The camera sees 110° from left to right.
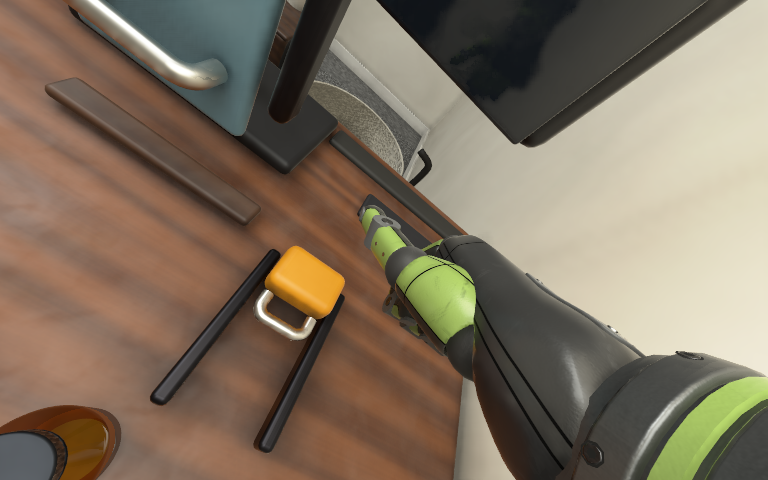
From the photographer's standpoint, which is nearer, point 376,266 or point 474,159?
point 376,266

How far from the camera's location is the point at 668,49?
0.245 meters

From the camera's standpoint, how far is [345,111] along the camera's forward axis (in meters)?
1.053

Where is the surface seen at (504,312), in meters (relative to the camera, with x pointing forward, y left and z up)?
(0.082, -0.036, -0.022)

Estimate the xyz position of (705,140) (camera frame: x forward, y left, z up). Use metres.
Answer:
(0.361, -0.424, 0.131)

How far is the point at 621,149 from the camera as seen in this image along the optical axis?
0.468 metres

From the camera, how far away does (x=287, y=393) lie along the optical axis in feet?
0.817

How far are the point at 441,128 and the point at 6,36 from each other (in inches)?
76.19

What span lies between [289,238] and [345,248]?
83mm

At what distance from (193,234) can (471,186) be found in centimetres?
78.2

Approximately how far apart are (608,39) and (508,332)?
311 mm

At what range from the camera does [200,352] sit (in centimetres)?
22.5

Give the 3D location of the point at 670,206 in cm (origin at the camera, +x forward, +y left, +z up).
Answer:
(34.4, -36.1, 4.2)

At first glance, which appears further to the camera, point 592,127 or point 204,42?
point 592,127

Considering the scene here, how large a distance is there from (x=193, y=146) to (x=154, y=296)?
7.53 inches

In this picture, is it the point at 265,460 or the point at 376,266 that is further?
the point at 376,266

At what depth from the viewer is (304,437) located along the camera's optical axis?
0.887 ft

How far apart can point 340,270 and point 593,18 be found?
0.368 metres

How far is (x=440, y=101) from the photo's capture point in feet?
6.975

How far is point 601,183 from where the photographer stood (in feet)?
1.501

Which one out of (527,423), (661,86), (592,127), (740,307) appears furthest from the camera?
(592,127)

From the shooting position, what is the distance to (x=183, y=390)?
0.235 m

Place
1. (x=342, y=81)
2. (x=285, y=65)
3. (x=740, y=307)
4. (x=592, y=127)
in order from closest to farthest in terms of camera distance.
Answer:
1. (x=285, y=65)
2. (x=740, y=307)
3. (x=592, y=127)
4. (x=342, y=81)
